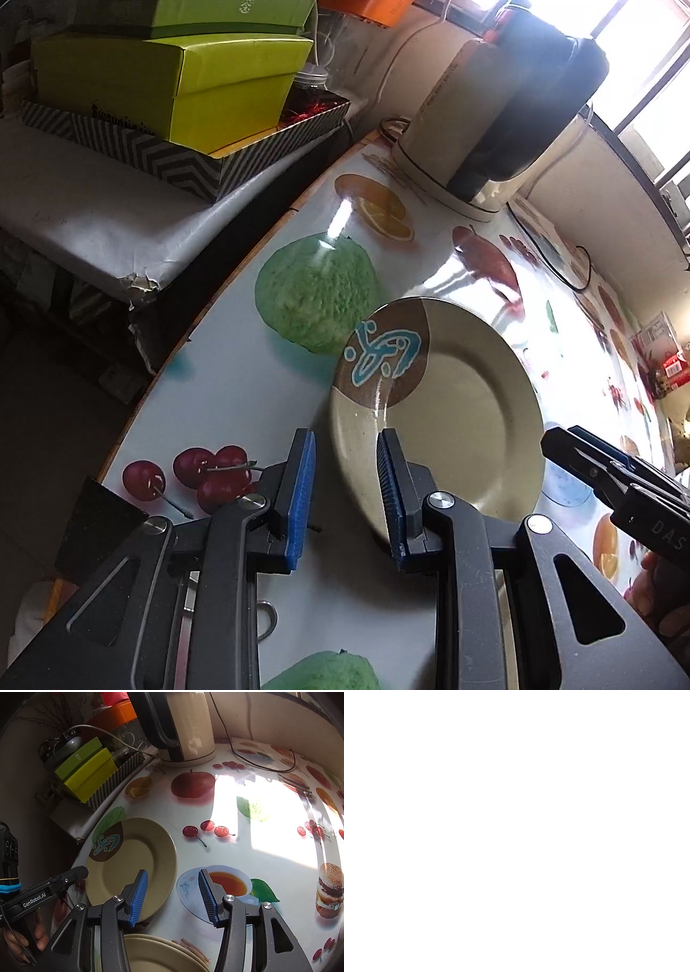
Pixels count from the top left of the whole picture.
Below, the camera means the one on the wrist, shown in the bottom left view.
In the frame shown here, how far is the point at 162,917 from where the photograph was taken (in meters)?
0.131

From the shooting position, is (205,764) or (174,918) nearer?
(174,918)

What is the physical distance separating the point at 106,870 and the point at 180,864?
109 mm

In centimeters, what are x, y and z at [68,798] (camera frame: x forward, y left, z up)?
(38.3, 40.0, 15.4)

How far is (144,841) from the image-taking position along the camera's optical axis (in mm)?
175

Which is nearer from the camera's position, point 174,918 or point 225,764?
point 174,918

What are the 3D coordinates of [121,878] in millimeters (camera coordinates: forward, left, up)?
(161, 66, -53)

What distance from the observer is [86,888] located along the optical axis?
6.12 inches

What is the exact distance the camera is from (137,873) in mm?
159

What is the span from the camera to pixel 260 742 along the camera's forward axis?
0.880 ft

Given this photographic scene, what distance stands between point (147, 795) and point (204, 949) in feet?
0.846

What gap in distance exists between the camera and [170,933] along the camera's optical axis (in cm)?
11.9

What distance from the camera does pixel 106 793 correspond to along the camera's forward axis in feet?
0.956

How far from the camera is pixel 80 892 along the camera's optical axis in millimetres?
179

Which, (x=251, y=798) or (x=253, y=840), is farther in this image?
(x=251, y=798)

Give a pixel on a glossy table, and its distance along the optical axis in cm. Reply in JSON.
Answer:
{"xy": [269, 853], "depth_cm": 12.9}

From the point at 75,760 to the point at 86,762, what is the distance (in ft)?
0.128

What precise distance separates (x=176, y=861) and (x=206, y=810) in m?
0.092
